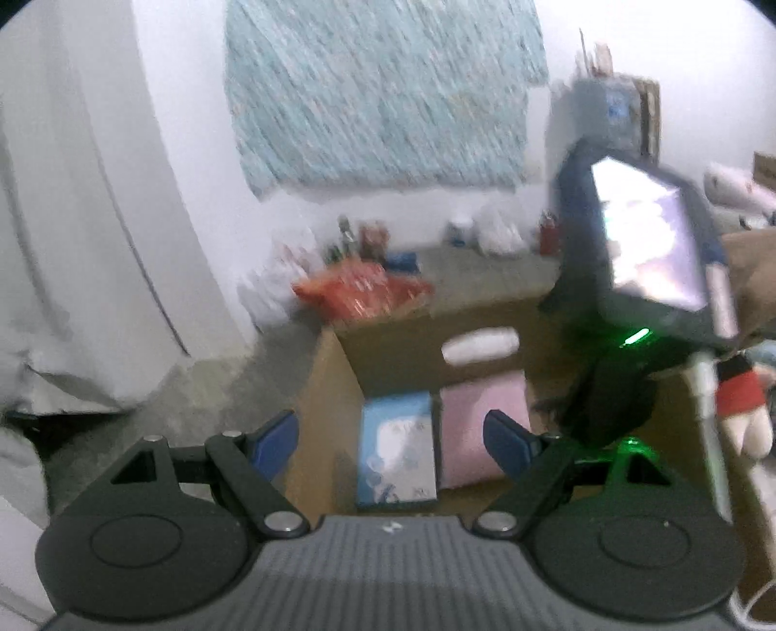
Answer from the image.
Question: In camera depth, does carrying the lit screen to the oval hand-hole take it farther from the lens or closer to the lens?
Answer: farther

Question: Going by the photo, to move the oval hand-hole to where the lit screen is, would you go right or left?
Answer: right

Question: Answer down or up: on screen, which way is the oval hand-hole from the lit screen?
Answer: down

